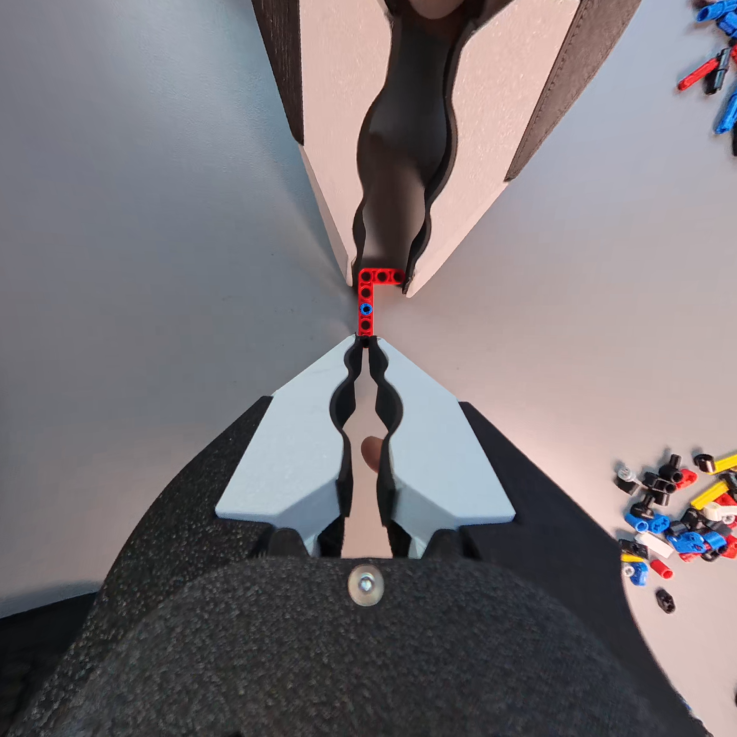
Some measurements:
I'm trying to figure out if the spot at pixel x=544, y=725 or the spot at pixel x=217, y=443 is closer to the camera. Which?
the spot at pixel x=544, y=725
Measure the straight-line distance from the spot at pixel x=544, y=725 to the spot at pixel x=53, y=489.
9.7 inches
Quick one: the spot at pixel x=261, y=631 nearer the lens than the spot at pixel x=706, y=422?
yes
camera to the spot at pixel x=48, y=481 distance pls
6.9 inches
